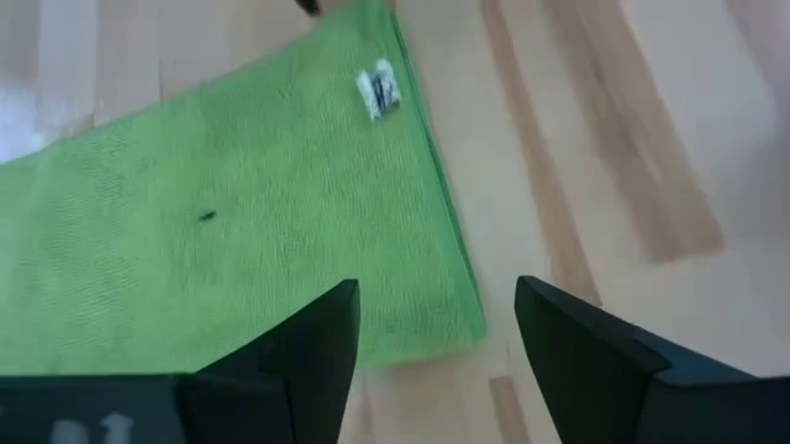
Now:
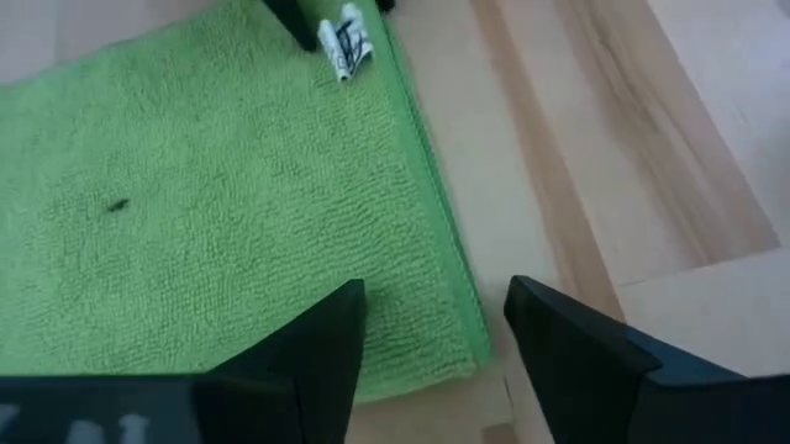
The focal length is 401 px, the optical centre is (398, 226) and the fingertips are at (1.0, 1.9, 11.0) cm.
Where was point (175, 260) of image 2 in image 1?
[253, 259]
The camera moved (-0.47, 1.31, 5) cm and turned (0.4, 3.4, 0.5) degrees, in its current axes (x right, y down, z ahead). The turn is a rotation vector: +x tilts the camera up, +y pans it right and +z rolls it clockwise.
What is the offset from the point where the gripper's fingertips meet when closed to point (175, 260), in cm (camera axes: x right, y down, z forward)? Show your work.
Same point in image 1: (253, 259)
Lens distortion: small
Corrected for the turn = (253, 259) rotated by (-0.4, -3.4, -0.5) degrees = (226, 264)
Disparity in x = 226 - 175 = 51 px
Pixels from centre = 226 - 398 = -172 px
Depth = (focal length · move right - pixels from centre · move ahead) / disparity = (401 · (-0.47) - (-172) · 5) / 51 = (-188.47 - (-860)) / 51 = 671.53 / 51 = 13.2 cm
Right of the camera = (x - centre x) · depth / focal length = (175 - 398) · 13.2 / 401 = -7.3 cm
Down from the camera = (y - centre y) · depth / focal length = (260 - 226) · 13.2 / 401 = 1.1 cm
From the fingertips = (right, down, depth) - fingertips = (-7.3, 1.1, 13.2) - (1.0, 1.9, 11.0) = (-8.3, -0.8, 2.2) cm
Between the fingers? no
